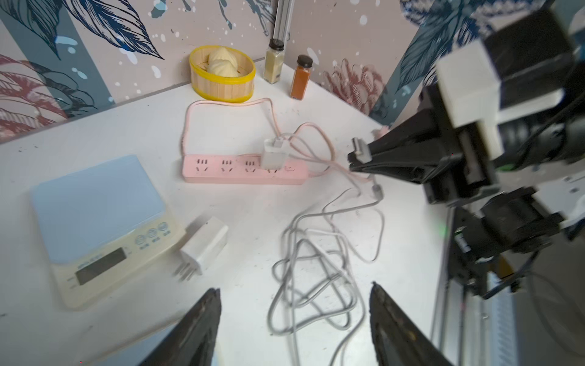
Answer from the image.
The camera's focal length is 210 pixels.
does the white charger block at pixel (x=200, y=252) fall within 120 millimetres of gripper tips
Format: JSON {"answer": false}
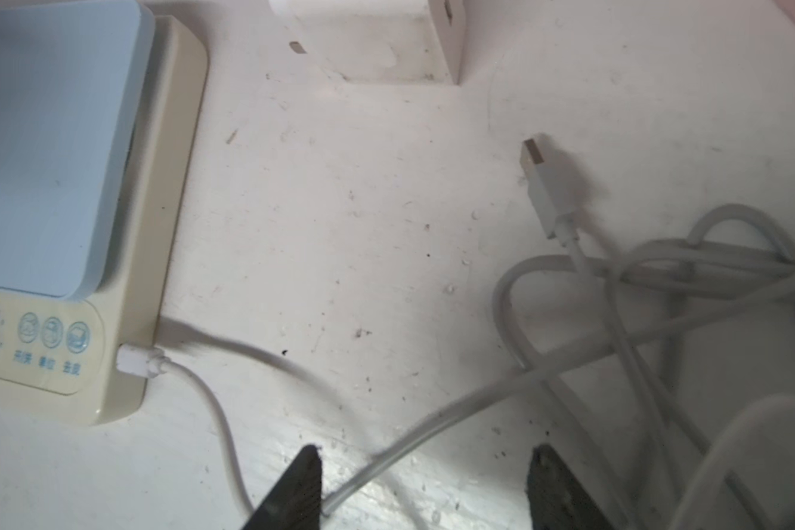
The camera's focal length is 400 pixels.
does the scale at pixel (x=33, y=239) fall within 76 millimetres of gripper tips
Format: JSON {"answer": false}
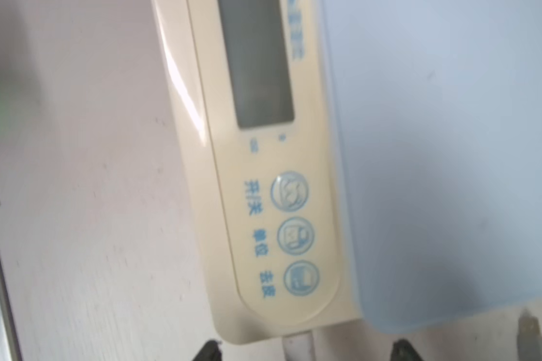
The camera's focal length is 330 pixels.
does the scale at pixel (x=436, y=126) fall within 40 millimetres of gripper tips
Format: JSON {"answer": false}
